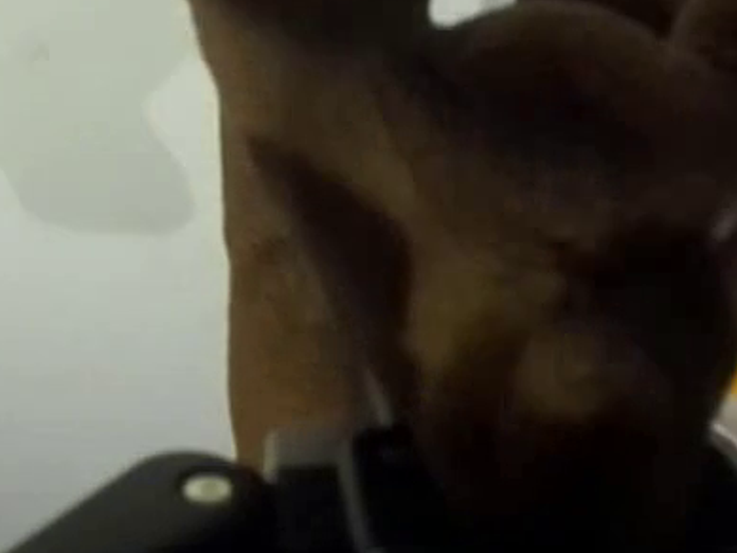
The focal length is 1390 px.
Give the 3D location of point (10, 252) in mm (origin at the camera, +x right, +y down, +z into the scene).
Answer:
(-129, -8, 490)

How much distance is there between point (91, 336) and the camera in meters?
0.519

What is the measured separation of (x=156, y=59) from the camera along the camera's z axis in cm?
41.7

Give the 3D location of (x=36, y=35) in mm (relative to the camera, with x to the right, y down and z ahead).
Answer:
(-102, -74, 416)

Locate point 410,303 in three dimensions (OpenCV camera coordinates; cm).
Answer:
(0.4, 0.3, 13.2)

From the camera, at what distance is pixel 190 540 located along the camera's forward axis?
0.369 ft

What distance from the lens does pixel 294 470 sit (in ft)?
0.440

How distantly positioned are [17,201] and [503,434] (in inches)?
14.75

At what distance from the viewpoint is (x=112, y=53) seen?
1.372 ft

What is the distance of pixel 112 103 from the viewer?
1.419 feet

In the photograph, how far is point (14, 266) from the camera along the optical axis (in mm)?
496

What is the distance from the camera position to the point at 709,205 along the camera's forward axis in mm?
126

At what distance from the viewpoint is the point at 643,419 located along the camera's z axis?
0.392 ft
